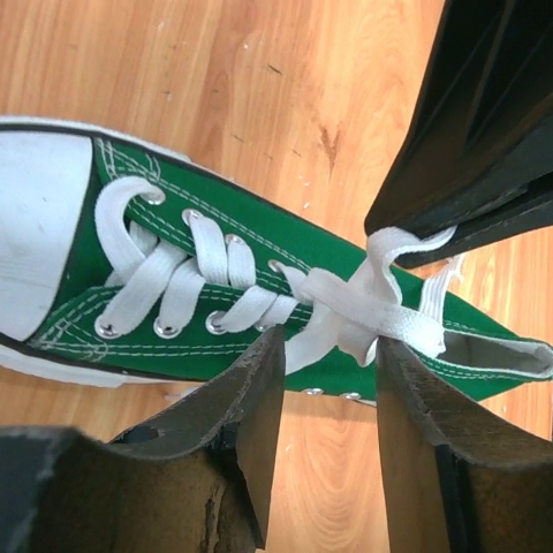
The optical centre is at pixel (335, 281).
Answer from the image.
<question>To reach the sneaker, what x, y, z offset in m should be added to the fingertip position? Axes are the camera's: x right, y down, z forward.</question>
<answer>[-0.082, -0.028, 0.005]</answer>
